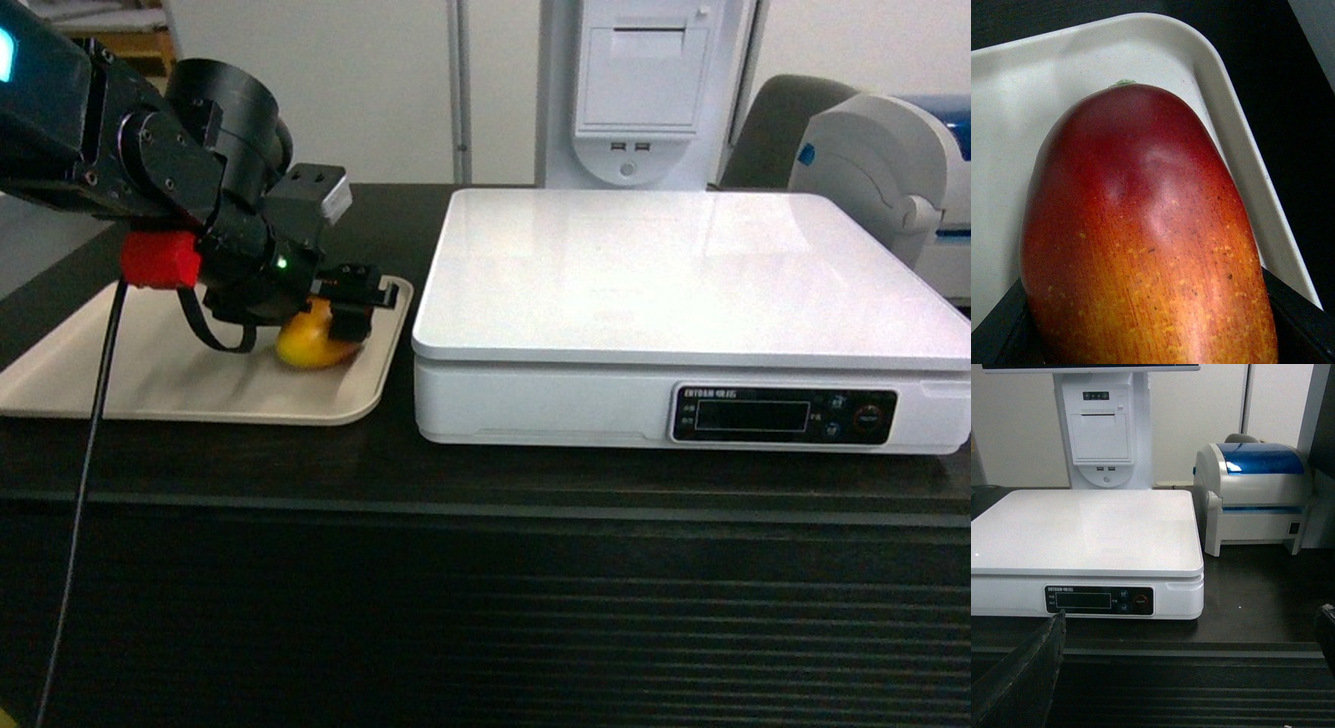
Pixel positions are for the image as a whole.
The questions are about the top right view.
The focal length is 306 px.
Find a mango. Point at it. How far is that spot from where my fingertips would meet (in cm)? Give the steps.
Where the fingertips would meet: pixel (1140, 257), depth ≈ 10.0 cm
Mango: pixel (1143, 227), depth ≈ 6.2 cm
Ahead = object depth − fingertip depth = 6.2 − 10.0 = -3.8 cm
Right of the fingertips ≈ -0.3 cm
Down from the fingertips ≈ -1.5 cm
Straight-line distance = √(ahead² + right² + down²) = √((-3.8)² + (-0.3)² + (-1.5)²) = 4.1 cm
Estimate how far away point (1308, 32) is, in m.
0.108
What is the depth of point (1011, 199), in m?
0.116
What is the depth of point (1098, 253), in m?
0.061
